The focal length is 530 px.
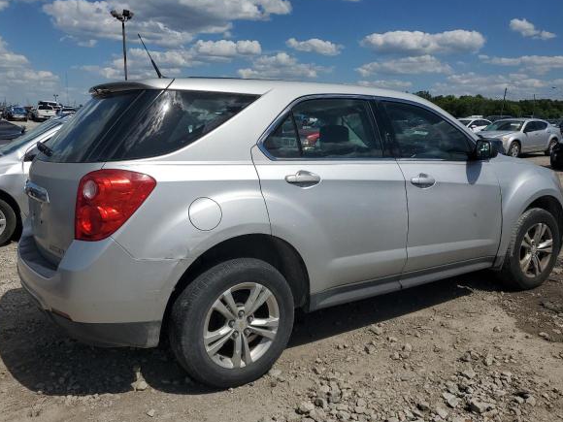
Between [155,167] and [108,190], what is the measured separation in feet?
0.87

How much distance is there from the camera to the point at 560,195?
4833mm

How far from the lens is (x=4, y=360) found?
11.2 feet

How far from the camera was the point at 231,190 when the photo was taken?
2858 mm

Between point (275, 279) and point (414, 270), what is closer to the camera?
point (275, 279)

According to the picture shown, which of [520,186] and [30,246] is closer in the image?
[30,246]

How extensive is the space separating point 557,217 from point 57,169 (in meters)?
4.30

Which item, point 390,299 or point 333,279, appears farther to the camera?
point 390,299

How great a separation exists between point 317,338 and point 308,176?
1.31 meters

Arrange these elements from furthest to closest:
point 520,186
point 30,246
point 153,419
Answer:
point 520,186 → point 30,246 → point 153,419

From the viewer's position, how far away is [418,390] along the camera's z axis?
10.2ft

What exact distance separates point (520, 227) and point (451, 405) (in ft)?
6.75

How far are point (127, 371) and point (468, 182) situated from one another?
278 cm

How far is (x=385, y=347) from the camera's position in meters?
3.66

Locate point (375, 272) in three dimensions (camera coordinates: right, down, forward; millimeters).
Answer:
(629, 411, 3554)

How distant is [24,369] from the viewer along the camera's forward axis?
331 centimetres

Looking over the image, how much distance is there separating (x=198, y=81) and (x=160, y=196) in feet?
2.66

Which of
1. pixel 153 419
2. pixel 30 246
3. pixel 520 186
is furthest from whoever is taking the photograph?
pixel 520 186

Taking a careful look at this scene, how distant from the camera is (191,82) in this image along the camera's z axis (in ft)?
9.93

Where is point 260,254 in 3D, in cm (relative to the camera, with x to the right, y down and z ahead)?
(-13, 26, 316)

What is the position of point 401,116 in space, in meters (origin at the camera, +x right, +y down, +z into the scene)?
(0.86, -0.68, 3.83)

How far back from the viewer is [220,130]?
2.97 metres

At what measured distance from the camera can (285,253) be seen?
317 cm
